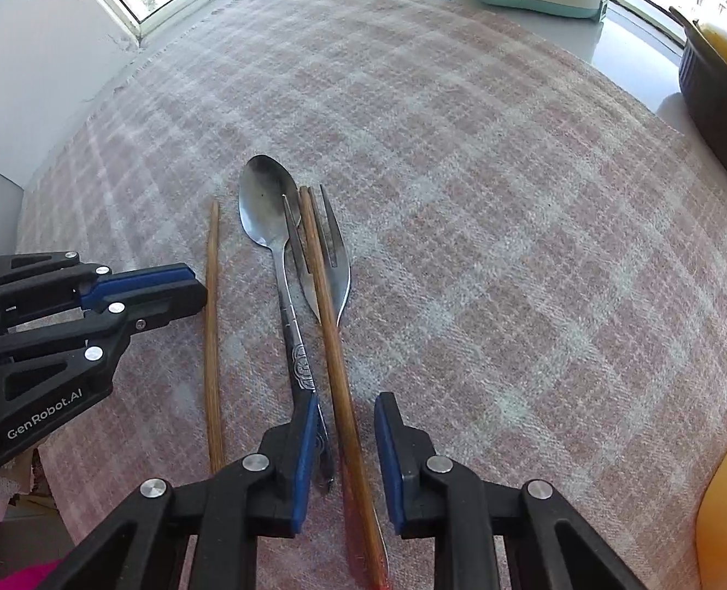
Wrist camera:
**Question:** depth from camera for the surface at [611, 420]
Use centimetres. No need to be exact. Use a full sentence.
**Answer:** Along the camera's viewing axis, the surface at [611, 420] is 11 cm out.

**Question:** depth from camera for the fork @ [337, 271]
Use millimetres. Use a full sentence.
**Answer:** Looking through the camera, the fork @ [337, 271] is about 148 mm away.

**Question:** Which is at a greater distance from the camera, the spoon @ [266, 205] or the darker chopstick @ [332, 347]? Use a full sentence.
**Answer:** Between the spoon @ [266, 205] and the darker chopstick @ [332, 347], the one lying at greater depth is the spoon.

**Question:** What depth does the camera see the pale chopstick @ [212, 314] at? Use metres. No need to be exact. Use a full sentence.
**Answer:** The pale chopstick @ [212, 314] has a depth from the camera of 0.16 m.

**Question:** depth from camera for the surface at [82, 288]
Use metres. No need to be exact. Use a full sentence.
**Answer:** The surface at [82, 288] lies at roughly 0.11 m from the camera.

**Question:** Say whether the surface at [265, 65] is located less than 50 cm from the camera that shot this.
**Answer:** Yes

